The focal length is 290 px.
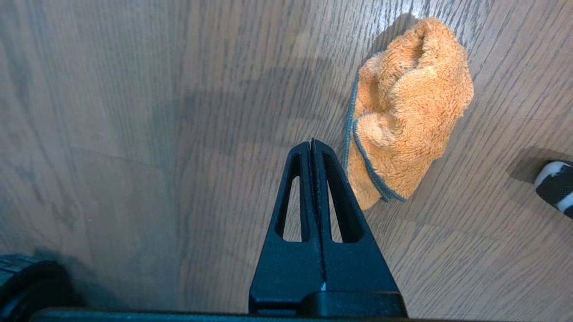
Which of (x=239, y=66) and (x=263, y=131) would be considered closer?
(x=239, y=66)

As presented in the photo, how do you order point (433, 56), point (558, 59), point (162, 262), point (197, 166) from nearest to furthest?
point (433, 56)
point (558, 59)
point (197, 166)
point (162, 262)

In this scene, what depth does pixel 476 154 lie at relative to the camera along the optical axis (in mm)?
275

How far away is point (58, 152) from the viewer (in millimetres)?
329

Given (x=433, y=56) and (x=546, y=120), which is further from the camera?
(x=546, y=120)

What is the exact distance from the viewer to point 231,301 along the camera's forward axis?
0.41 meters

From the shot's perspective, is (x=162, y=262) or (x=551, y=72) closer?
(x=551, y=72)

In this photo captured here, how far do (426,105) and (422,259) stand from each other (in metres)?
0.22

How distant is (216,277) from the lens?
0.39 m

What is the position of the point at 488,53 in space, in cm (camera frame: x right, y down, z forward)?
(16.6, -8.8, 23.3)

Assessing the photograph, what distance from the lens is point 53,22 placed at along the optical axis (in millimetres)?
261

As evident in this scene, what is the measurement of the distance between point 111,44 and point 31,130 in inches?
6.02

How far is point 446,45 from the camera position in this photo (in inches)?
7.50

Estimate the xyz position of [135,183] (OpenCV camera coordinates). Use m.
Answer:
(-0.176, 0.026, 0.336)

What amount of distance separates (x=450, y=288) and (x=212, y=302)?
1.059ft

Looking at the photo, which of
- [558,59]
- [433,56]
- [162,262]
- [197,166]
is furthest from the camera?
[162,262]

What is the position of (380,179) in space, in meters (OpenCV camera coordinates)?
(0.078, 0.016, 0.237)

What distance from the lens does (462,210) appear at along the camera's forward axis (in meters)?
0.30

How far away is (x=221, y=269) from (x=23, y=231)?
0.925 ft

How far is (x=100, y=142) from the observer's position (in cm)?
31.6

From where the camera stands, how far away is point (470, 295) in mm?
355

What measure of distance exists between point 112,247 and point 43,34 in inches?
10.54
